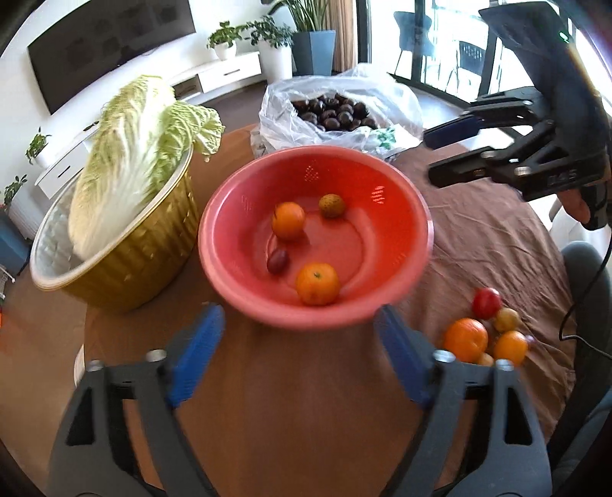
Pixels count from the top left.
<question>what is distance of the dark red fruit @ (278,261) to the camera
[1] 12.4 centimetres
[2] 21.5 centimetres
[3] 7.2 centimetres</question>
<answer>[2]</answer>
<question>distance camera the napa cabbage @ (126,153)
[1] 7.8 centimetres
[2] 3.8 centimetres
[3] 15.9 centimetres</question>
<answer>[3]</answer>
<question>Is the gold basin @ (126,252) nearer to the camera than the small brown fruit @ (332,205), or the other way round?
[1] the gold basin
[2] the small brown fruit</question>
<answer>[1]</answer>
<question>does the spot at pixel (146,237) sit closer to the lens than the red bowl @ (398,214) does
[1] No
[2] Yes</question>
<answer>[2]</answer>
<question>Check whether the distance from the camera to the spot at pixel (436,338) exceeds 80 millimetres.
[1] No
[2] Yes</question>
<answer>[2]</answer>
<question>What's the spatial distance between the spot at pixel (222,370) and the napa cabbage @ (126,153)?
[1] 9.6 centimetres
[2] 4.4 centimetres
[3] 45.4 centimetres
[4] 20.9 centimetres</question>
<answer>[4]</answer>
